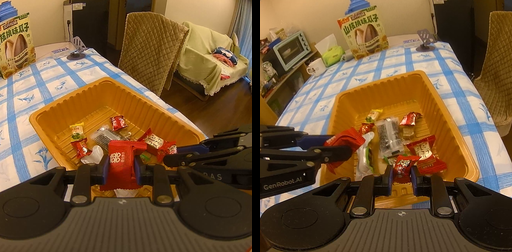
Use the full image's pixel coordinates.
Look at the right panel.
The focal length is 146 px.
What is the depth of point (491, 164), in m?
0.210
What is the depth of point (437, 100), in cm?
23.8
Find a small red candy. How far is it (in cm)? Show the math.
Location: (404, 167)
Edge pixels: (399, 183), (409, 155)
Span in pixels = √((409 - 399)² + (183 - 155)²) = 30 px
Actual span ≈ 3.0 cm
Depth = focal length · actual span / span in pixels = 146 · 3.0 / 30 = 14.6 cm
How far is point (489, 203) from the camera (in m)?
0.056
